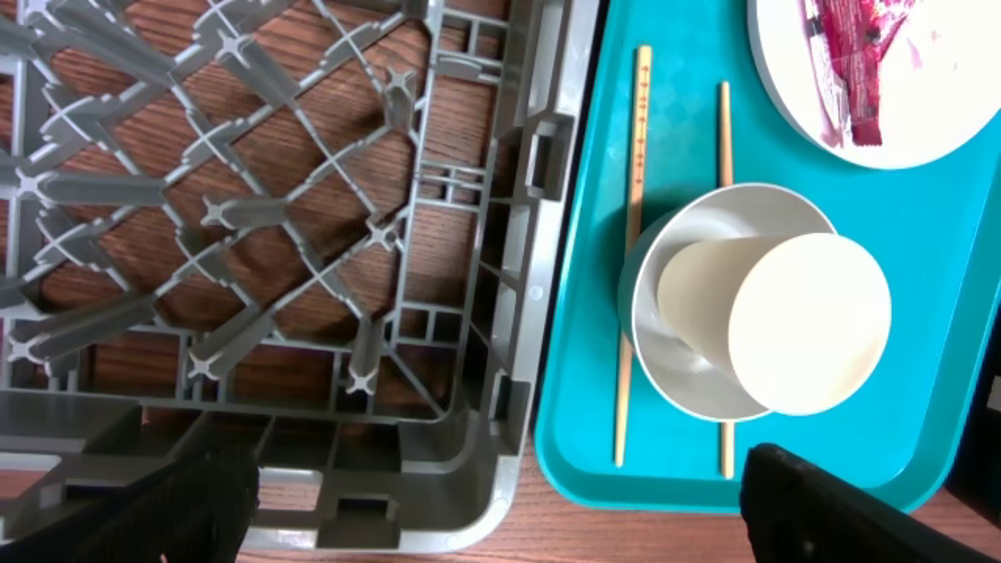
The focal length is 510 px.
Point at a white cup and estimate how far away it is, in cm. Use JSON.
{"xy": [773, 302], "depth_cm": 20.4}
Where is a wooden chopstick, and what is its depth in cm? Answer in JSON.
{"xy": [645, 53], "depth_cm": 26.8}
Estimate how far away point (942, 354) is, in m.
0.35
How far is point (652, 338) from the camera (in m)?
0.29
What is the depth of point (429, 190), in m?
0.26
